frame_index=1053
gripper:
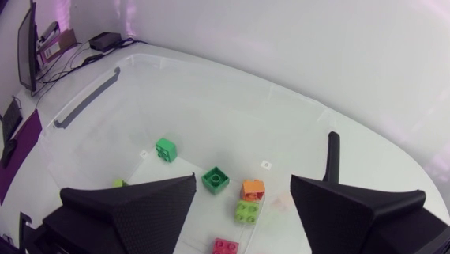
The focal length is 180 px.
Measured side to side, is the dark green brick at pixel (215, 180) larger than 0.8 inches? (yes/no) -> Yes.
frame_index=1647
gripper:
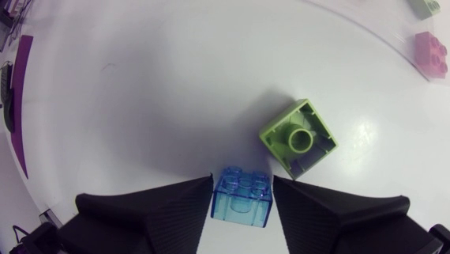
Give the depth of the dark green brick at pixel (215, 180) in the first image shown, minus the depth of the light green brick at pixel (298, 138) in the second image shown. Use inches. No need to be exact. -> 7 inches.
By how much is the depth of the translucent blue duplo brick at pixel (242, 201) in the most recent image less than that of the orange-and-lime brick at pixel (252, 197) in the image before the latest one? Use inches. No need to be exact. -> 6 inches.
